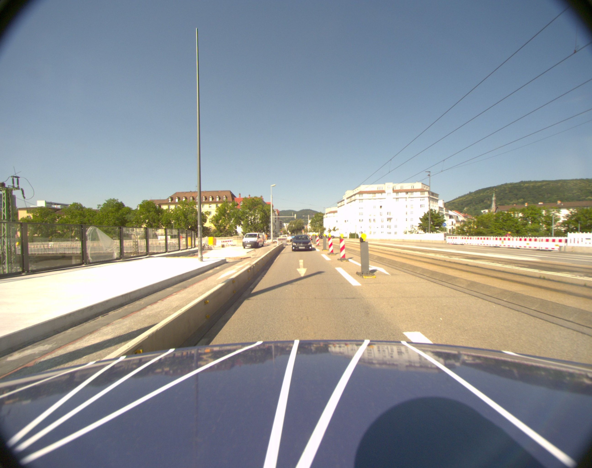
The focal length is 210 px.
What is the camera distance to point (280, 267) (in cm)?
1018

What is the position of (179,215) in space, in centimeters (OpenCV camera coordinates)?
(-4288, -744, 7574)

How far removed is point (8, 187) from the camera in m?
15.0

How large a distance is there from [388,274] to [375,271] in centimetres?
69

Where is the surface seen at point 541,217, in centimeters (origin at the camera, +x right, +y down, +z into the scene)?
(7232, -544, 6163)

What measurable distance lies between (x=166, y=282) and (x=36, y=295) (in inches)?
112

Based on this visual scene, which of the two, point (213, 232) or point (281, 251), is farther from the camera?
point (213, 232)

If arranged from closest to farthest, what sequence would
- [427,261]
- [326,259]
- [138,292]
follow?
[138,292] → [427,261] → [326,259]

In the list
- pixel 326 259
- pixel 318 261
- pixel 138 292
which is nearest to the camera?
pixel 138 292

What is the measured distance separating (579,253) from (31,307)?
2715 cm

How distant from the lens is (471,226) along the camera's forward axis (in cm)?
6694

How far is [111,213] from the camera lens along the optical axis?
7724 cm

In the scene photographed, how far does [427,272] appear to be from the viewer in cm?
757

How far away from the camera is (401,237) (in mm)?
40684

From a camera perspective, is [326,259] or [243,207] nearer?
[326,259]

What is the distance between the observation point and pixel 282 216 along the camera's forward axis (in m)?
44.3

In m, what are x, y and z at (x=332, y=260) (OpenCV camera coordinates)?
(2.06, 1.41, 12.11)

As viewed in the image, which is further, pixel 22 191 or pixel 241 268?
pixel 22 191

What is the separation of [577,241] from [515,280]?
2026 centimetres

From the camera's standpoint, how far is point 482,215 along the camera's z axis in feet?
215

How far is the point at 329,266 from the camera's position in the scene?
33.7 feet

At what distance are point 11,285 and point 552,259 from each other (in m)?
24.0

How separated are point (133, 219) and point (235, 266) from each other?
292 feet
